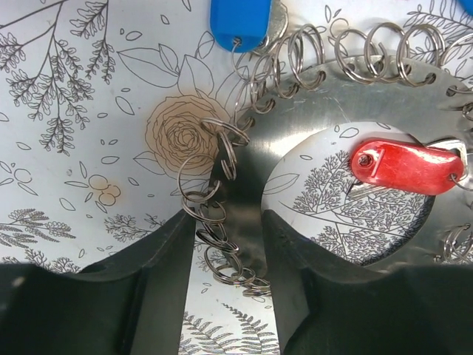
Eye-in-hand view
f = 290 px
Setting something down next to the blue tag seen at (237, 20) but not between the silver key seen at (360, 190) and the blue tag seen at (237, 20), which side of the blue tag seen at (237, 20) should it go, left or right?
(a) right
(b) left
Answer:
(b) left
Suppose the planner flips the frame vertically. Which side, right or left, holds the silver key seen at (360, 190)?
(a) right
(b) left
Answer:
(a) right
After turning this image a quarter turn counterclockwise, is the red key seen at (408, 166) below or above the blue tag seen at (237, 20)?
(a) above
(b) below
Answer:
(a) above
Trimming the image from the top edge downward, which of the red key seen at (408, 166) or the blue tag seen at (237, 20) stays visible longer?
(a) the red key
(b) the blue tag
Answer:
(a) the red key
